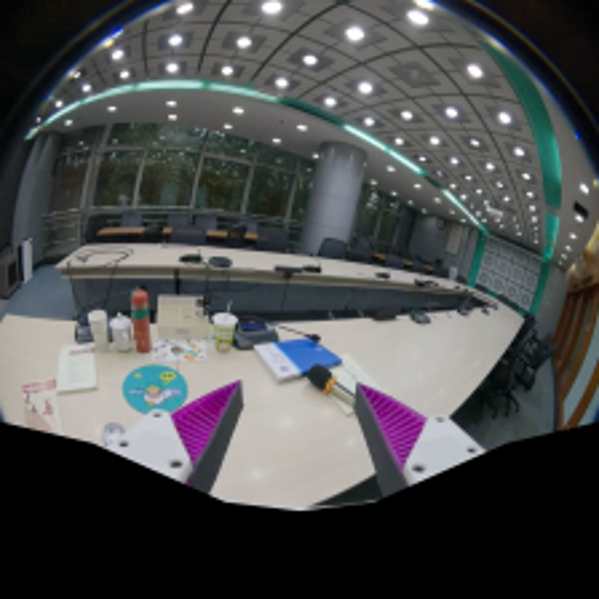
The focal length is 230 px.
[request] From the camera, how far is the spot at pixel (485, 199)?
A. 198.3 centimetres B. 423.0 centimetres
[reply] B
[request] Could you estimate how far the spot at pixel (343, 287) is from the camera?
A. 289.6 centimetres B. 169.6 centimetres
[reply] A
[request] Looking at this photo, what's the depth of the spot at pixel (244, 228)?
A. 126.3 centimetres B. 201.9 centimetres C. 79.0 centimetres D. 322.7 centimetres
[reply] D
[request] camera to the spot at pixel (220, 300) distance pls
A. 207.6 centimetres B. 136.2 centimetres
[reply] A
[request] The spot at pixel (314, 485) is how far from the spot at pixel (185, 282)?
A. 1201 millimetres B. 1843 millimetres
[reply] B
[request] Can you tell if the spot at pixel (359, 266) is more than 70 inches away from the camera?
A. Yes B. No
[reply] A
